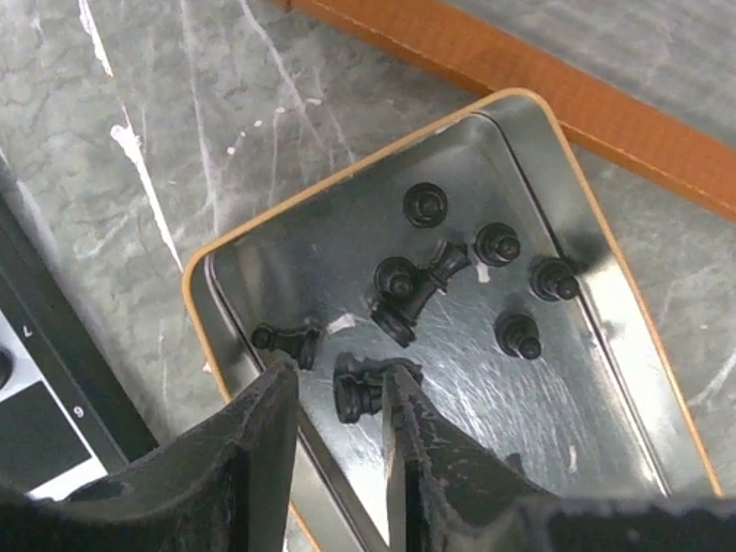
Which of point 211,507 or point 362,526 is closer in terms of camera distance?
point 211,507

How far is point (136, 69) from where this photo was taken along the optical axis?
214 mm

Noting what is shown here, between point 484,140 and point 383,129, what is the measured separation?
0.035 meters

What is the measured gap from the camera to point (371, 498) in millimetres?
234

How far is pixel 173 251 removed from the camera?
22.2cm

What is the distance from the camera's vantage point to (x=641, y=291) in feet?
0.780

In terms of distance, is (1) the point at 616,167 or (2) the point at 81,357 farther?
(1) the point at 616,167

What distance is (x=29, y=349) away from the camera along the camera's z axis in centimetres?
20.6

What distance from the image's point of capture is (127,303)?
0.731ft

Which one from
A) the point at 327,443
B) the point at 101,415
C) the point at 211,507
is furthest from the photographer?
the point at 327,443

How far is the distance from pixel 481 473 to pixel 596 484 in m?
0.185

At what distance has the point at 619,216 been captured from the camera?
234mm

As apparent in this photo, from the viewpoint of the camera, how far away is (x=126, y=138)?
0.217m

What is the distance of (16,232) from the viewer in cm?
21.0

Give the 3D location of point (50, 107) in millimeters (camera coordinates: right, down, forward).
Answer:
(-107, -57, 213)

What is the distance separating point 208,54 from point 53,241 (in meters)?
0.084

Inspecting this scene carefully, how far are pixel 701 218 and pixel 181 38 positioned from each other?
19.8cm

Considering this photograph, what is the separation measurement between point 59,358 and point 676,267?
22.3 centimetres

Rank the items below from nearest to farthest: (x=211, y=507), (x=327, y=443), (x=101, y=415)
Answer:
(x=211, y=507) → (x=101, y=415) → (x=327, y=443)

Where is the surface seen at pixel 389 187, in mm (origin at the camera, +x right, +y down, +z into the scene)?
(7, -31, 221)

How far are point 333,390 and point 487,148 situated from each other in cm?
10.1

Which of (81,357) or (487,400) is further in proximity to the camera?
(487,400)

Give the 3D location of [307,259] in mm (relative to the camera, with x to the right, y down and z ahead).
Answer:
(-21, -6, 222)
